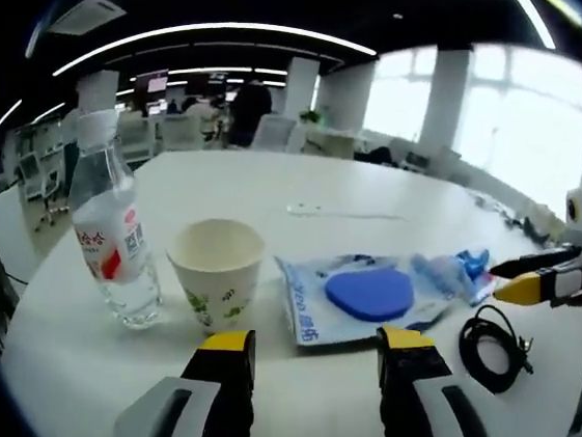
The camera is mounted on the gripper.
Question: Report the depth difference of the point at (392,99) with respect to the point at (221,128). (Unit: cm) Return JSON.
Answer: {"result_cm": 59}

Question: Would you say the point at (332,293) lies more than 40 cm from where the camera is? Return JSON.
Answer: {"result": false}

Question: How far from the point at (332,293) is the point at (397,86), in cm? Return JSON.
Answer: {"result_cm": 417}

